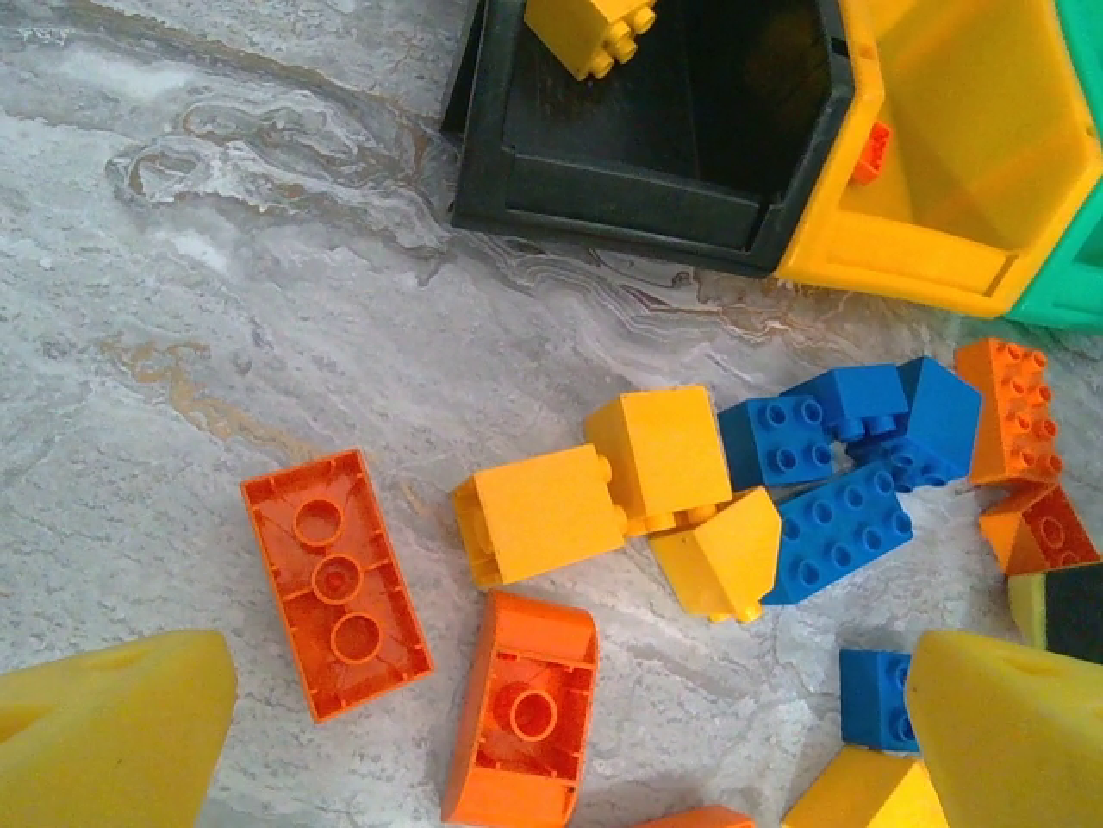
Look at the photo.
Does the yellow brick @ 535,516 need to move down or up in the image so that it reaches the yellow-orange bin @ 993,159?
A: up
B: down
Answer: A
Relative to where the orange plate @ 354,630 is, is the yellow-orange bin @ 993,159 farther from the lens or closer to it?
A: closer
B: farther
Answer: B
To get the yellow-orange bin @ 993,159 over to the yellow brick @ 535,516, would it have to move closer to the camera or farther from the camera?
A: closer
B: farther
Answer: A
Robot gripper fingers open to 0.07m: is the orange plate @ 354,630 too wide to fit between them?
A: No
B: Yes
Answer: A
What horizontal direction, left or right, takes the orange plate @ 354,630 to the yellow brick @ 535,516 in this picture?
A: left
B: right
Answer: B
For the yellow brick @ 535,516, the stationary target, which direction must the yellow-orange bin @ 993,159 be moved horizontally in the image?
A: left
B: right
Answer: A
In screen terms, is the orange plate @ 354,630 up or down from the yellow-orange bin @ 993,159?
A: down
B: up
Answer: A
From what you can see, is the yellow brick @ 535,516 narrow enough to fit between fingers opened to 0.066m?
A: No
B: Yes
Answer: B
